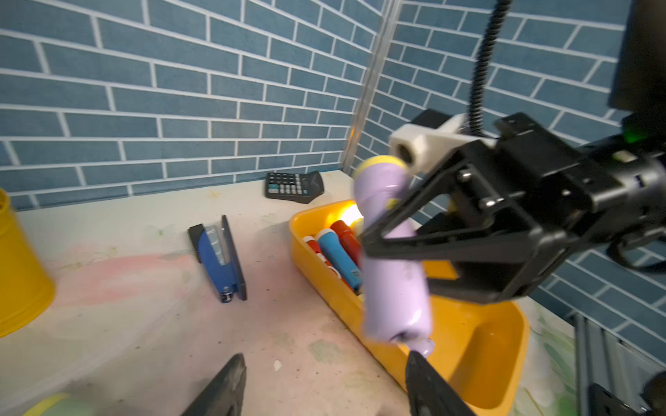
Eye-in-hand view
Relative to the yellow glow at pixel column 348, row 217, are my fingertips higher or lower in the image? Lower
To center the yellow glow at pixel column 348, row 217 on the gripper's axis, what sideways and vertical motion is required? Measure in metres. Right 0.047 m; down 0.125 m
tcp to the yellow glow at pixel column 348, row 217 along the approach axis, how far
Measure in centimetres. Approx. 38.0 cm
